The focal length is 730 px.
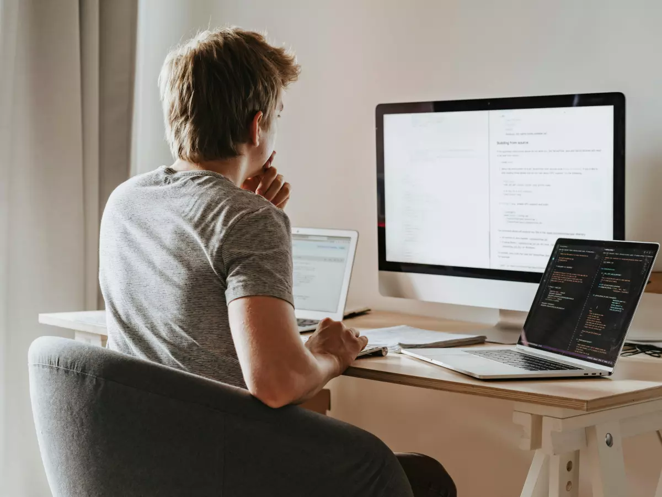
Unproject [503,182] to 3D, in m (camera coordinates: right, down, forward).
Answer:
(0.36, -0.14, 1.55)

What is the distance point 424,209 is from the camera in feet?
5.50

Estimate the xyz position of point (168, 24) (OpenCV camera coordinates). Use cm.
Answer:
(-55, -75, 246)

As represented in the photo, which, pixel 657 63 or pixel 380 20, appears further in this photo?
pixel 380 20

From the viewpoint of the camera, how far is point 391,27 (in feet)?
6.60

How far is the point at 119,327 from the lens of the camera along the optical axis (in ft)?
3.70

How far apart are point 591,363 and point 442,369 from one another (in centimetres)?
25

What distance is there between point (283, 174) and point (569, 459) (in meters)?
1.32

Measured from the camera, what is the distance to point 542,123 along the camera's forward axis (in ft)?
4.88

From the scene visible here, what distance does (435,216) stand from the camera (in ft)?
5.45

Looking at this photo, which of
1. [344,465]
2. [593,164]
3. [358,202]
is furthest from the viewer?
[358,202]

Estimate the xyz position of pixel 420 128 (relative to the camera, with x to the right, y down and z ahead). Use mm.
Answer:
(204, -274, 1675)

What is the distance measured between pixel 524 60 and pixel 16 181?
4.55 feet

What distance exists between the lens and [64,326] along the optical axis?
5.67 feet

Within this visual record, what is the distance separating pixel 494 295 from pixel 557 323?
26 cm

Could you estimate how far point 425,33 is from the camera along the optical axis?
195cm

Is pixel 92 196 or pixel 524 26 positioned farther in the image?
pixel 92 196

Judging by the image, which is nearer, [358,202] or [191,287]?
[191,287]

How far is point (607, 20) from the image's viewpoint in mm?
1655

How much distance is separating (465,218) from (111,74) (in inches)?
48.5

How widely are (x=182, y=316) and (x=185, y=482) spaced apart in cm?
26

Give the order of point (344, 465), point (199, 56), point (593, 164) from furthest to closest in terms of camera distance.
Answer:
point (593, 164)
point (199, 56)
point (344, 465)

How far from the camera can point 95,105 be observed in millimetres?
2170
